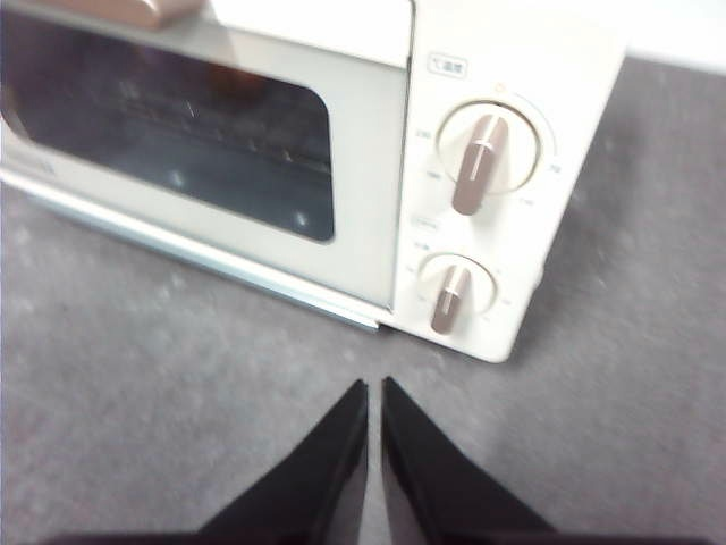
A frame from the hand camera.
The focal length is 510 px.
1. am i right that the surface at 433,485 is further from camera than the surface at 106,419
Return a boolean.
False
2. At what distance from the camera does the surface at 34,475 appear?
9.9 inches.
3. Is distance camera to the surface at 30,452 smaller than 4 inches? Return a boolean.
False
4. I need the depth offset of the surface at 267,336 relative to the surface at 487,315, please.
2.6 inches.
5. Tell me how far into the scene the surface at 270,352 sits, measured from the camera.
11.9 inches.
